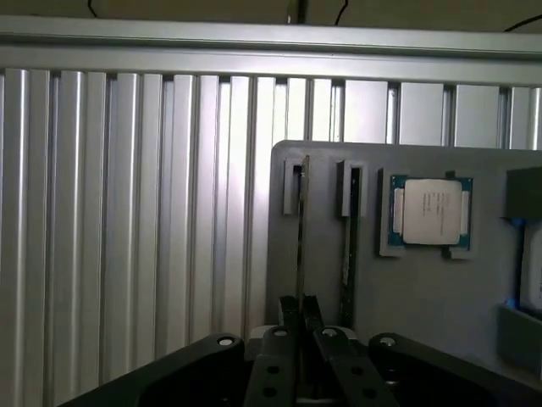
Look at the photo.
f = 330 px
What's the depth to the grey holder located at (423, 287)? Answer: 227 mm
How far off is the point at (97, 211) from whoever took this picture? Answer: 236 mm
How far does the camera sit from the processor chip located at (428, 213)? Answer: 213 mm
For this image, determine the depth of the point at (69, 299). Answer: 237 mm
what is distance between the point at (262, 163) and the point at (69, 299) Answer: 169 mm
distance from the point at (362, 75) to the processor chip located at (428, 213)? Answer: 105 mm
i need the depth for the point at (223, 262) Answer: 238 mm
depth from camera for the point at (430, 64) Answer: 233 mm
